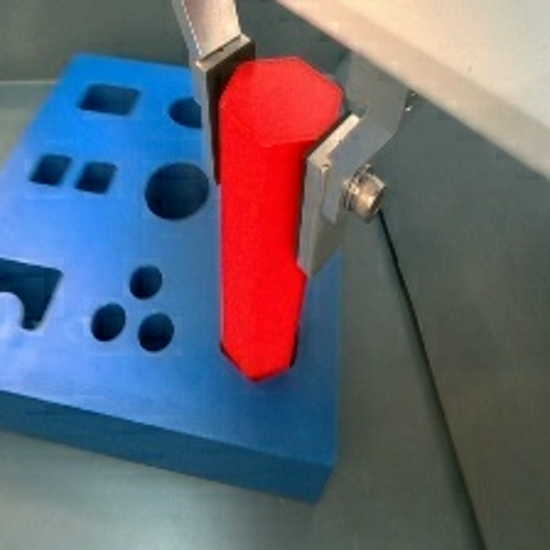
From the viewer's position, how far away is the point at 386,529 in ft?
0.689

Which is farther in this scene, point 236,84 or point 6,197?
point 6,197

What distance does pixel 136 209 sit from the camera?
0.781ft

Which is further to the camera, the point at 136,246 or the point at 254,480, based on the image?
the point at 136,246

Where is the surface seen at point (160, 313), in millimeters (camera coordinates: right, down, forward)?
(-62, 15, 204)

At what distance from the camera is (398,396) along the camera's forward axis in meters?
0.248

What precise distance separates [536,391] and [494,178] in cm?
10.6

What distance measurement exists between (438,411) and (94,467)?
0.684ft

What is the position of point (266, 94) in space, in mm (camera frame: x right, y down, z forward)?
(-3, -45, 128)

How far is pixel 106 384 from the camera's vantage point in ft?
0.601

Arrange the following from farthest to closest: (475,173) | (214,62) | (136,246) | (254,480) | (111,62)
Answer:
(111,62)
(475,173)
(136,246)
(254,480)
(214,62)

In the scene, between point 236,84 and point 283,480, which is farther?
point 283,480

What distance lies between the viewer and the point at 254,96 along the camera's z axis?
127mm

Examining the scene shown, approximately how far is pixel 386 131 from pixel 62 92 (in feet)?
0.939

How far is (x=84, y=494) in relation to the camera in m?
0.204

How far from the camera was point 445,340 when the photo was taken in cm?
25.0

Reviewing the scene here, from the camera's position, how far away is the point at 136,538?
196 millimetres

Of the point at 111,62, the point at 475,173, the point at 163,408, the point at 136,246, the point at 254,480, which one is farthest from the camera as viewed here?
the point at 111,62

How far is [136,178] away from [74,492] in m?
0.148

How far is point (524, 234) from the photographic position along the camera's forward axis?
0.766 ft

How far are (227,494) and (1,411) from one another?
4.96 inches

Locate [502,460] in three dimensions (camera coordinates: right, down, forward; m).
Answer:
(0.121, 0.074, 0.209)

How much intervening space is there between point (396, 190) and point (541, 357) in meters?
0.141
